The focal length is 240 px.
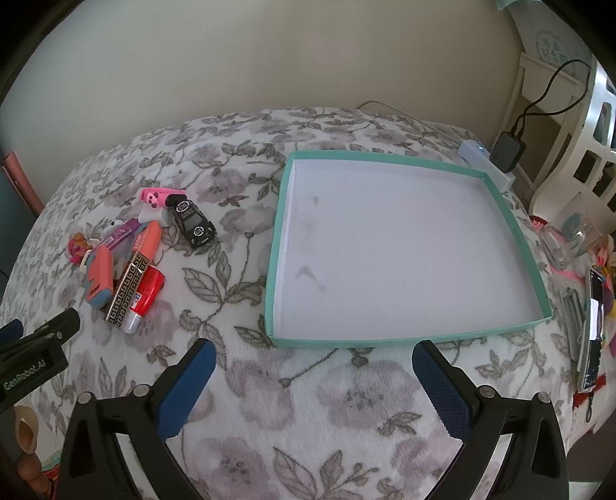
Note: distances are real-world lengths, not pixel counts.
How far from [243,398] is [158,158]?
45.2 cm

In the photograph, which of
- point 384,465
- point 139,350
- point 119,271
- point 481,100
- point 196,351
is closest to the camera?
point 196,351

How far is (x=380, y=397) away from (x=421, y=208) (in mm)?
213

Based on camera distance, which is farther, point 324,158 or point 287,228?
point 324,158

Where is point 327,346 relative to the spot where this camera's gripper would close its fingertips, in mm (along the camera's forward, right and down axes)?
(39, 10, 19)

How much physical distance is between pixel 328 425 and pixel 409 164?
309 millimetres

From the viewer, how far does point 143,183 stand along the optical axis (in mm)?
307

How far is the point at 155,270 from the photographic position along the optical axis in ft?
0.669

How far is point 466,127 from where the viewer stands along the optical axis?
416mm

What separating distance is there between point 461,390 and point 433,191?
0.909ft

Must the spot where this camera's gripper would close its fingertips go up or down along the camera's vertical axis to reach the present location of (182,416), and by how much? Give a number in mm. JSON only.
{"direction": "down", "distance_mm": 18}

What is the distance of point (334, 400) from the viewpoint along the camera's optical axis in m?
0.161

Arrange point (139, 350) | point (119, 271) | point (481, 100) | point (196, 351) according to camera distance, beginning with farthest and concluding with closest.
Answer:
point (481, 100) > point (119, 271) > point (139, 350) > point (196, 351)

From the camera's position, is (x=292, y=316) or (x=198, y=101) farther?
(x=198, y=101)

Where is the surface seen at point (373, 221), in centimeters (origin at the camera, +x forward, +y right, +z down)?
(24.4, 6.5, -5.3)

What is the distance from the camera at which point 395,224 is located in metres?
0.242

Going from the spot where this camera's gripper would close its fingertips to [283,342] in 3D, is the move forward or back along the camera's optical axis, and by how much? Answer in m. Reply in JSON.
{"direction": "forward", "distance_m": 0.033}

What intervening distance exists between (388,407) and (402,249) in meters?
0.149

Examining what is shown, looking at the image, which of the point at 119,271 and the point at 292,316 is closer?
the point at 292,316

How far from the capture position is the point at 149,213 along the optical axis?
9.36 inches

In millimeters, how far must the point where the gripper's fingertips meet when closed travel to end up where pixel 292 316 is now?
68

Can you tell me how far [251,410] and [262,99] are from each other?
1.872ft

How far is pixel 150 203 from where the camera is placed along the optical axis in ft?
0.739

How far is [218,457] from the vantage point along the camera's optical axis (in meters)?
0.134

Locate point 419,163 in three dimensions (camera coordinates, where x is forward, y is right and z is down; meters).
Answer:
(0.271, 0.143, -0.145)

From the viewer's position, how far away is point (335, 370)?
0.568 ft

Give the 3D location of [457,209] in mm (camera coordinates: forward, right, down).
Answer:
(257, 188, -80)
